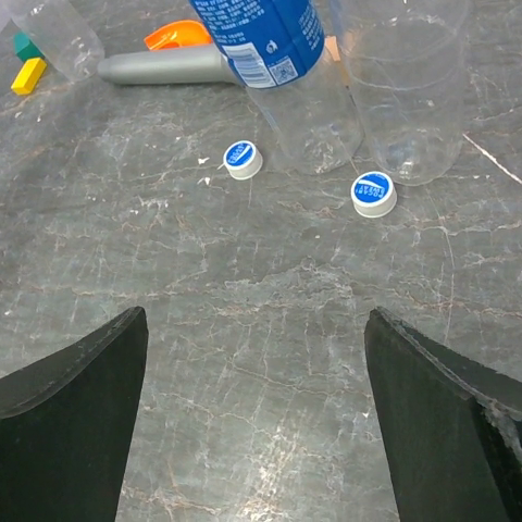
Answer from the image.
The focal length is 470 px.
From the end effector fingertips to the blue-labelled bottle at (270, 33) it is 18 cm.
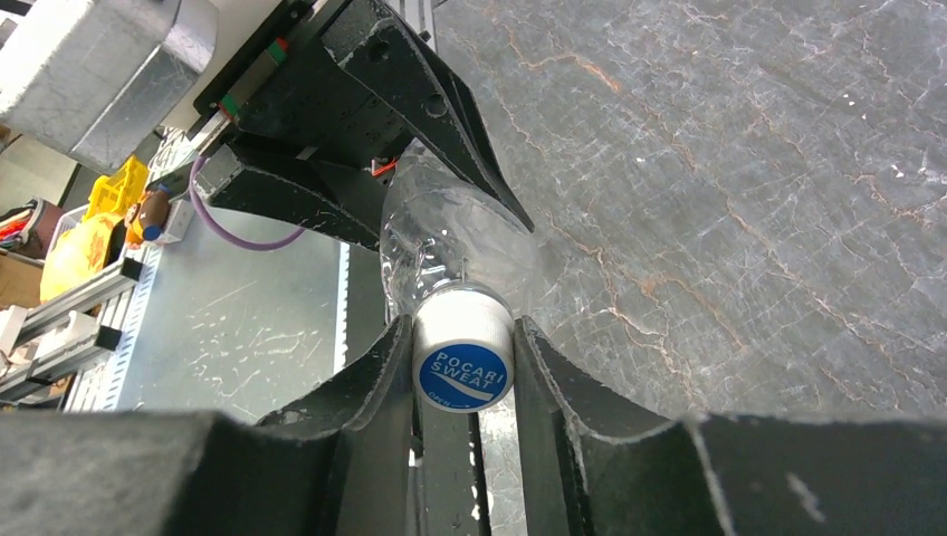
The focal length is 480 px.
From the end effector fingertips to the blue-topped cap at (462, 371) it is 2 cm.
